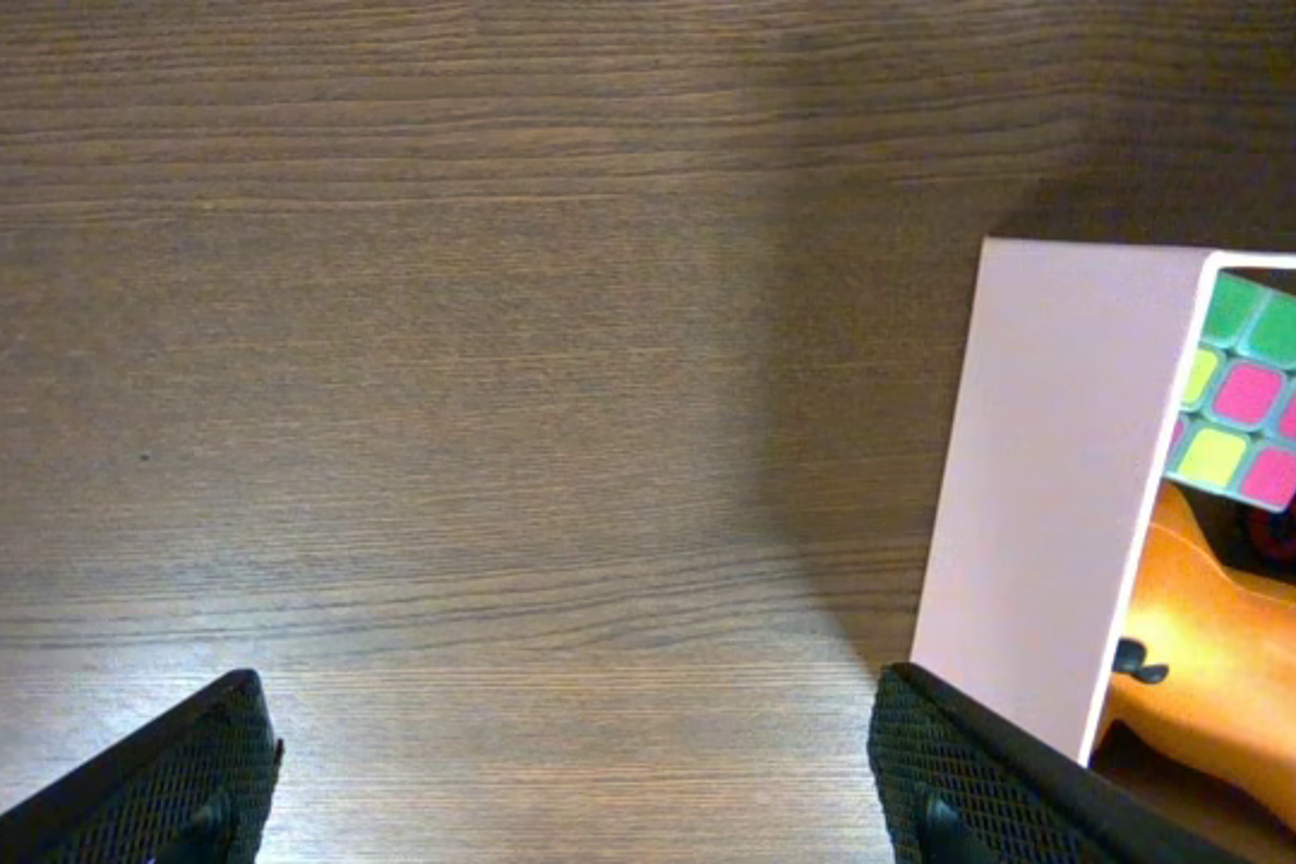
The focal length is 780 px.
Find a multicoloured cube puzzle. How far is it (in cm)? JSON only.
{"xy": [1263, 397], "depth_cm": 21.3}
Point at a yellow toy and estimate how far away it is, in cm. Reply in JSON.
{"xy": [1237, 709], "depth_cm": 23.6}
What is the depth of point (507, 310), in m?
0.27
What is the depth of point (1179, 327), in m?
0.17
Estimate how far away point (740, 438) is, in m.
0.28
